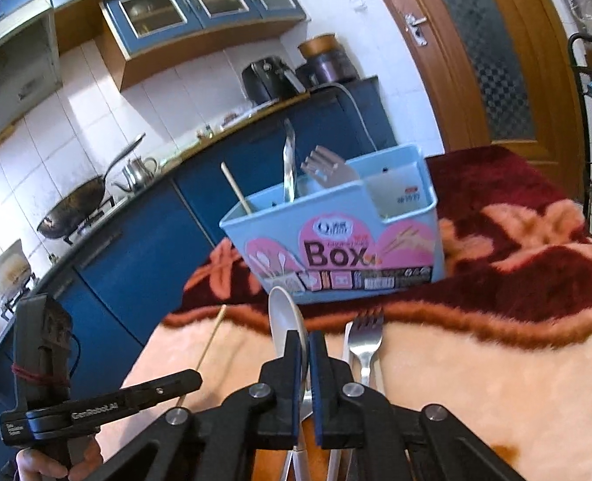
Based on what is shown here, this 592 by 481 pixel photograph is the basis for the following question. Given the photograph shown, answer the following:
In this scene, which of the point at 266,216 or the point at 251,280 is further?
the point at 251,280

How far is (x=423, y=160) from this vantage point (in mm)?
194

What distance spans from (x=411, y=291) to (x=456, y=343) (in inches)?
2.66

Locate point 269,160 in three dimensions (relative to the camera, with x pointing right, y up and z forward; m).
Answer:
(-0.095, 0.285, 0.931)

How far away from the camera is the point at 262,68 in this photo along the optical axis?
1089 millimetres

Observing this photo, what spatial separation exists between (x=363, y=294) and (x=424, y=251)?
0.225ft

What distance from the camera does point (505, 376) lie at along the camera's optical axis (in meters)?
0.11

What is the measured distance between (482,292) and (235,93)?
1.53m

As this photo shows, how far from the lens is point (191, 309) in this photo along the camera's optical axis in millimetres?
376

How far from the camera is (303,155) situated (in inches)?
40.47

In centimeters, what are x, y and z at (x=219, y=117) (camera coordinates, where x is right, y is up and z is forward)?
(-40.5, 66.2, 129.0)

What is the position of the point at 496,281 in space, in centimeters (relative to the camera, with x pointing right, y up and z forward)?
(16.0, -2.8, 16.9)

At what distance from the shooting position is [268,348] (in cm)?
23.0

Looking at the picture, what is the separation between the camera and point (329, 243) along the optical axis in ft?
0.71

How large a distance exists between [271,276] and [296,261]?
40 mm

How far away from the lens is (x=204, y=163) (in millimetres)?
779

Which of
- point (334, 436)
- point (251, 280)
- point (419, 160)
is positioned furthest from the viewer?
point (251, 280)

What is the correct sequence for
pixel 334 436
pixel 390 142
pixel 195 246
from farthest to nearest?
pixel 390 142 → pixel 195 246 → pixel 334 436

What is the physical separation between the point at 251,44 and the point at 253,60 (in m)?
0.14

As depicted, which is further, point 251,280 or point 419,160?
point 251,280

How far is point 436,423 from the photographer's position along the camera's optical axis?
0.06 meters

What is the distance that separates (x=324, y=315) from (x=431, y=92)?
1.35 metres

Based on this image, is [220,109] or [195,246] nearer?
[195,246]
